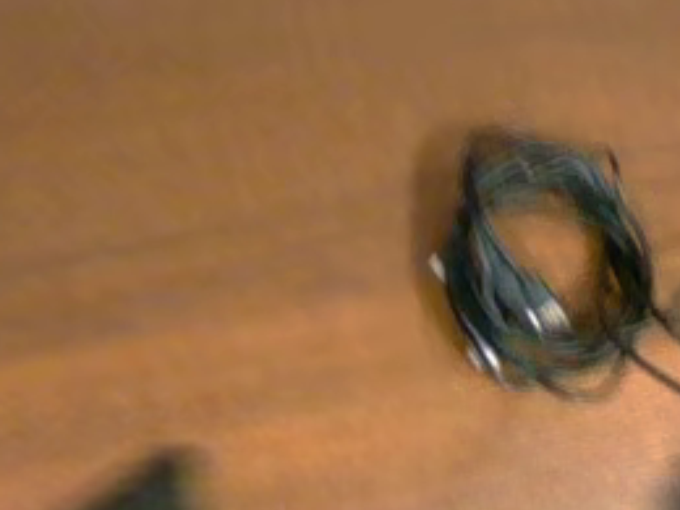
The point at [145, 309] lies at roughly 40.0 cm from the camera.
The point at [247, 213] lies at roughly 41.7 cm from the camera.
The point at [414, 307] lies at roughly 41.4 cm from the camera.
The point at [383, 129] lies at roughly 43.7 cm from the camera.
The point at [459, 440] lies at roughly 39.9 cm from the camera.
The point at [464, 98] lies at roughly 44.7 cm from the camera.
